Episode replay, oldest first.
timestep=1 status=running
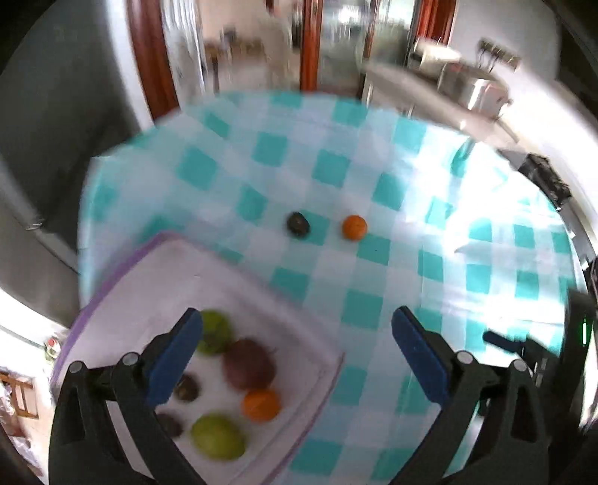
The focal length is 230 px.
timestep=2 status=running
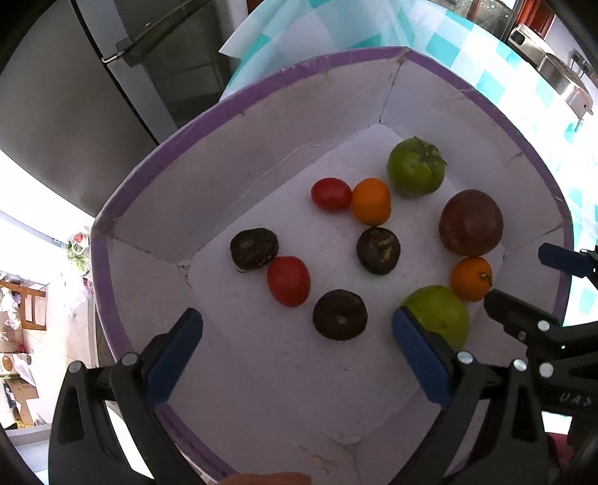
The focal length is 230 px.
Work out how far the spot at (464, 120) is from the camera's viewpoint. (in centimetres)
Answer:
Looks like 16.9 centimetres.
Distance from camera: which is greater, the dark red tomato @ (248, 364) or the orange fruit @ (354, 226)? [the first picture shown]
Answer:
the orange fruit
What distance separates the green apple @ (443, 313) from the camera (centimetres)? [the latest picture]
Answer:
About 14.9 centimetres.
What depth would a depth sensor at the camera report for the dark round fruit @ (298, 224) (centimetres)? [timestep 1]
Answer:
Maybe 37.2 centimetres.
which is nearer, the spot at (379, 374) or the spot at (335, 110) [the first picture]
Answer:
The spot at (379, 374) sits closer.
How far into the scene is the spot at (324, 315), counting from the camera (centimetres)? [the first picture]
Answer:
About 31.5 centimetres from the camera.
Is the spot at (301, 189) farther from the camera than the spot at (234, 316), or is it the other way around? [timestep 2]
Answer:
It would be the spot at (301, 189).
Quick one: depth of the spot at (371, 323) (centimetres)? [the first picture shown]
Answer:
Its depth is about 30.9 centimetres.
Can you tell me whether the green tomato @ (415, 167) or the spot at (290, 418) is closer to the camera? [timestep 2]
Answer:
The spot at (290, 418).
